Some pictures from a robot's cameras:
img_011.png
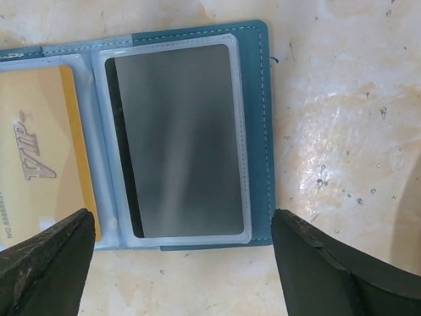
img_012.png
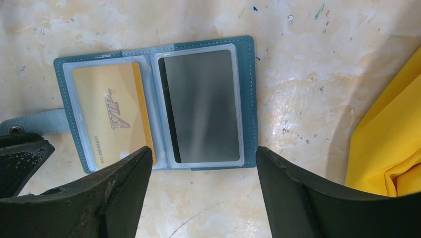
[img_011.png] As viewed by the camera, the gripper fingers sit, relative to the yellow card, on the right.
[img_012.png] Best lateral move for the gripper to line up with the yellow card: left.
